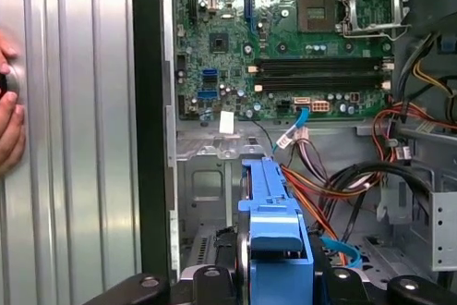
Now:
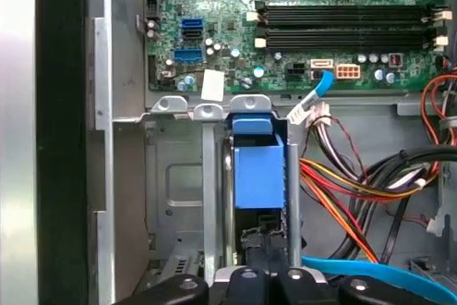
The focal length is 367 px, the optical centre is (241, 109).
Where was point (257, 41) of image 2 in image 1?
[256, 87]
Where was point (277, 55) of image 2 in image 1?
[270, 95]
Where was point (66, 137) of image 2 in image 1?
[154, 172]
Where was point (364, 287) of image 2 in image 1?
on the gripper
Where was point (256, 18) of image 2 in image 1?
[255, 70]
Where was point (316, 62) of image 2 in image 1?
[298, 99]
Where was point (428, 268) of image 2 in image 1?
[378, 243]
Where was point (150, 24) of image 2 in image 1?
[180, 74]
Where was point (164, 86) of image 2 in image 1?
[190, 117]
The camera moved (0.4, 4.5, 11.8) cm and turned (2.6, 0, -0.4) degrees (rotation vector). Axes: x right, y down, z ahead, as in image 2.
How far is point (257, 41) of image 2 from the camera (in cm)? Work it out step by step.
Same point in image 1: (256, 87)
Lens distortion: small
Corrected for the turn = (256, 87) rotated by (-2.6, 0, 0.4) degrees = (256, 104)
Parallax in y = 104 − 41 = 63 px
Pixels from centre = 104 − 109 = -5 px
Depth = (focal length × move down − pixels from centre × move ahead) ÷ parallax = (367 × 4.5 − (-5) × 11.8) ÷ 63 = (1651.5 − (-59)) ÷ 63 = 1710.5 ÷ 63 = 27.2 cm
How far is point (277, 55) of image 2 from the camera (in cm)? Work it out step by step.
Same point in image 1: (270, 95)
Lens distortion: small
Corrected for the turn = (270, 95) rotated by (-2.6, 0, 0.4) degrees = (270, 112)
Parallax in y = 112 − 55 = 57 px
Pixels from centre = 112 − 109 = 3 px
Depth = (focal length × move down − pixels from centre × move ahead) ÷ parallax = (367 × 4.5 − 3 × 11.8) ÷ 57 = (1651.5 − 35.4) ÷ 57 = 1616.1 ÷ 57 = 28.4 cm
